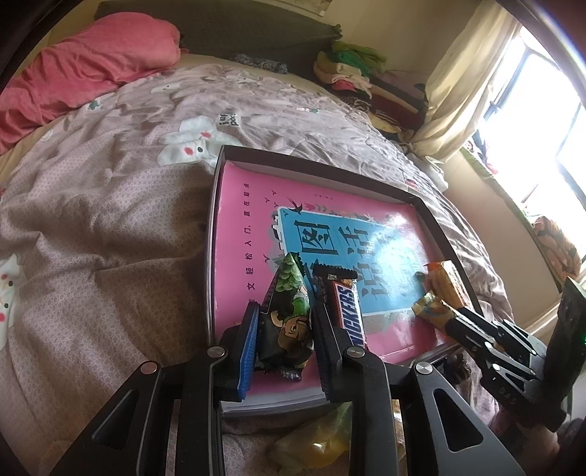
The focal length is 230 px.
the spot at pixel 310,330 camera distance = 4 in.
the spot at pixel 197,415 camera distance = 2 in.
the spot at pixel 202,164 camera distance = 8 in.
the spot at pixel 201,400 camera distance = 2 in.
the spot at pixel 170,204 camera distance = 6 in.
the spot at pixel 158,115 camera distance = 10 in.
